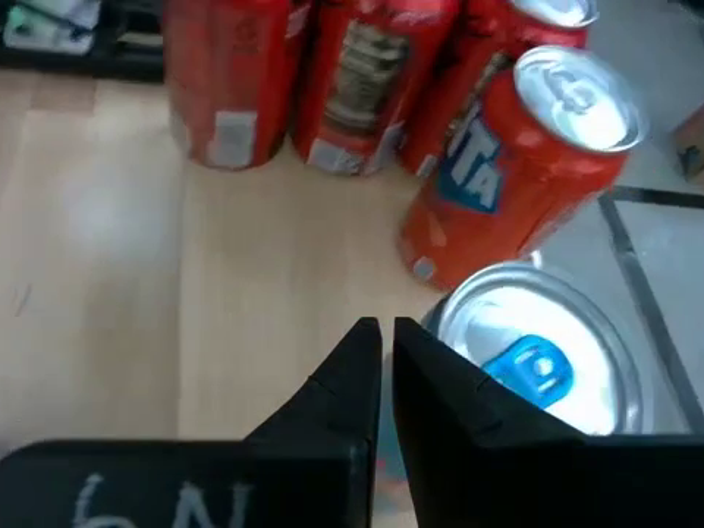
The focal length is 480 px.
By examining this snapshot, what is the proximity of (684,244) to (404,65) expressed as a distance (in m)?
1.872

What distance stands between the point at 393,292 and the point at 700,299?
1743mm

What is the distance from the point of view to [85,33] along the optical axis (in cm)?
32.1

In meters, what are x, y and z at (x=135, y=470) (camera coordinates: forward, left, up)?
(0.035, 0.016, -0.015)

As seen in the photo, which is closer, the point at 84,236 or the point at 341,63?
the point at 341,63

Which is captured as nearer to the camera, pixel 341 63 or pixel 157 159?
pixel 341 63

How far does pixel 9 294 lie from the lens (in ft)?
0.828

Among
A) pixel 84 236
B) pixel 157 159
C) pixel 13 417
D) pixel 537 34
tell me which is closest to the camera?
pixel 537 34

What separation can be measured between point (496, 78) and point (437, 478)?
0.541 ft

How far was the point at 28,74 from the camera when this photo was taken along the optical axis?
1.054ft

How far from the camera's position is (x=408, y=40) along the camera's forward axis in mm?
202

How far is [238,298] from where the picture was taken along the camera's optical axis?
23.7 centimetres

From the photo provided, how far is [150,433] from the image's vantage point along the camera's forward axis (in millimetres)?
238

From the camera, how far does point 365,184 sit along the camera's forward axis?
0.952ft

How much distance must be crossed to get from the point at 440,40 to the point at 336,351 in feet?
0.594

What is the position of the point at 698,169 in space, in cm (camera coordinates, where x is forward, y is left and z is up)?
(179.6, -131.5, 35.8)

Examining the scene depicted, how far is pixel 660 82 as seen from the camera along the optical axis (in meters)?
2.161

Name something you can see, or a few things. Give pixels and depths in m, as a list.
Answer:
- shelf [72, 250]: 0.272 m
- red Fanta can [527, 145]: 0.175 m
